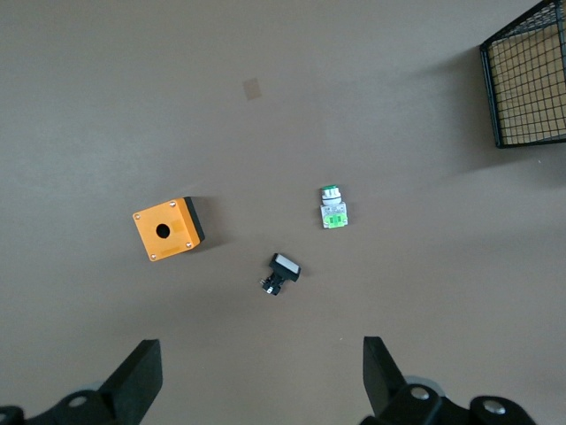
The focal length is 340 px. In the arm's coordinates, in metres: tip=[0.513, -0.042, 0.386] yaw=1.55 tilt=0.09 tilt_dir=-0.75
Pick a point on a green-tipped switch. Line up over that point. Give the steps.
Green-tipped switch: at (333, 208)
Where the gripper would land: (294, 216)
Offset right in the picture ~ 0.061 m
Offset up in the picture ~ 0.015 m
Picture right, in the arm's axes = (cos(yaw), sin(yaw)) = (cos(1.55), sin(1.55)) = (0.021, 1.000)
Picture up, in the arm's axes = (-sin(yaw), cos(yaw)) = (-1.000, 0.021)
Move = offset right * picture right + offset up * picture up = 0.061 * (0.021, 1.000) + 0.015 * (-1.000, 0.021) = (-0.014, 0.061) m
New position = tip + move = (0.513, -0.042) + (-0.014, 0.061) = (0.499, 0.019) m
Distance to move = sqrt((-0.014)**2 + 0.061**2) = 0.063 m
Lined up to begin with (within 0.02 m)? 0.063 >= 0.02, so no
